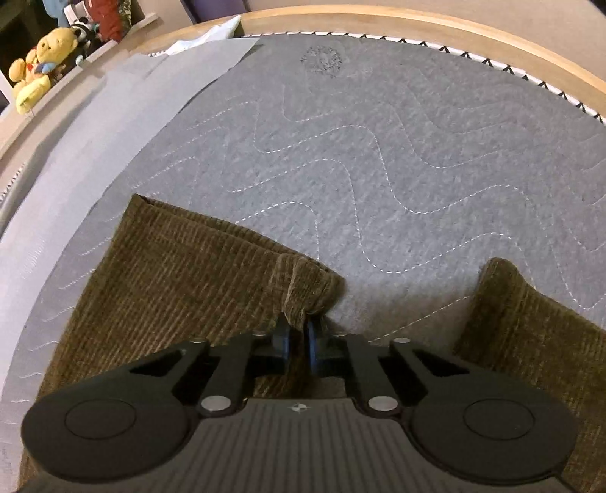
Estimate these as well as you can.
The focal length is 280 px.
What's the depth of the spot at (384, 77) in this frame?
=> 289 millimetres
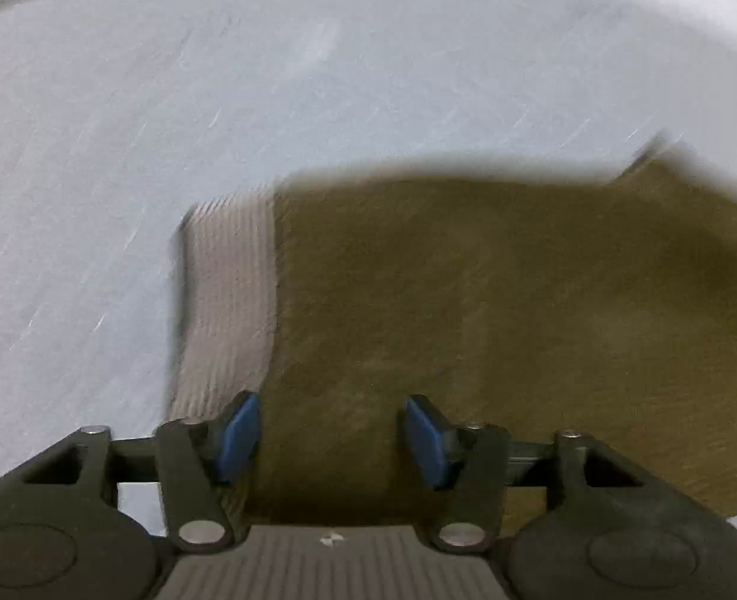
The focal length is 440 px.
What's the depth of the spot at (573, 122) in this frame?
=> 304 millimetres
